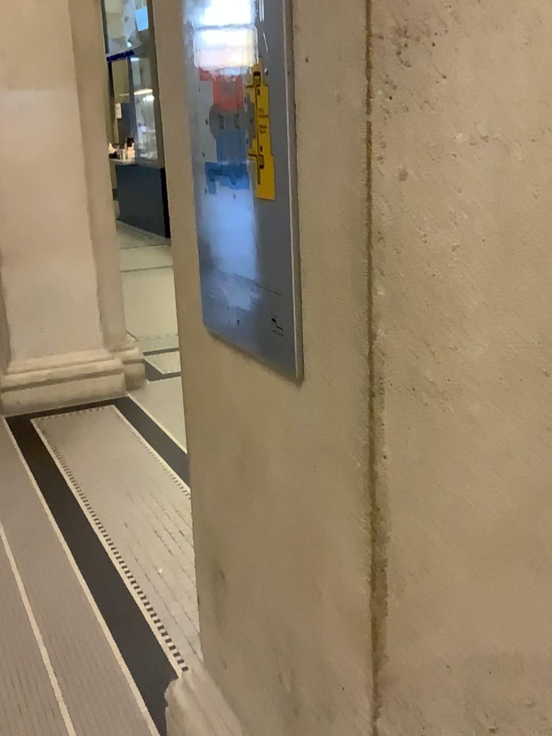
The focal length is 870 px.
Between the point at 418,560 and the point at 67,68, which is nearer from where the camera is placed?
the point at 418,560

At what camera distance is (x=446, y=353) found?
1.22 meters

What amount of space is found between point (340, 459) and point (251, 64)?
2.06ft

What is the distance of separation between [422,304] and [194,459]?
0.87 meters

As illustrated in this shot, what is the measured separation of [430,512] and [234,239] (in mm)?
576

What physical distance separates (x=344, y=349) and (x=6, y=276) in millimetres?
3964

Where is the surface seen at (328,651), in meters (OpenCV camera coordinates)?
(0.09, 0.47, 1.44)

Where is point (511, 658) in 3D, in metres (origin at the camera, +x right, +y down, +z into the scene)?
(0.38, 0.47, 1.41)

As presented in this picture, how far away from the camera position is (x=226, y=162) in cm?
149

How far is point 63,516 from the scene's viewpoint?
3593 millimetres

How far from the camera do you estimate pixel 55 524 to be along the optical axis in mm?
3519

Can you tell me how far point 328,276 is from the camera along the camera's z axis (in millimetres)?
1227

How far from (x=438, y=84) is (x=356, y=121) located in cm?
12

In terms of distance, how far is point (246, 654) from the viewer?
1.83 m

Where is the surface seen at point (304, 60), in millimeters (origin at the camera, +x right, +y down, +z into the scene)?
(39, -426, 1197)

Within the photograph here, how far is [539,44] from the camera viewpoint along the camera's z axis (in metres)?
1.15

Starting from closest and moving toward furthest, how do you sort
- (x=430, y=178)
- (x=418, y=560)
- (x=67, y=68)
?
(x=430, y=178) → (x=418, y=560) → (x=67, y=68)

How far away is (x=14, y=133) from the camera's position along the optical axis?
4684 millimetres

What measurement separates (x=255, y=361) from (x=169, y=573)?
1801 mm

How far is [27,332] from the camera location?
16.4 ft

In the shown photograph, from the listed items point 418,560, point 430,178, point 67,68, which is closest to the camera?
point 430,178
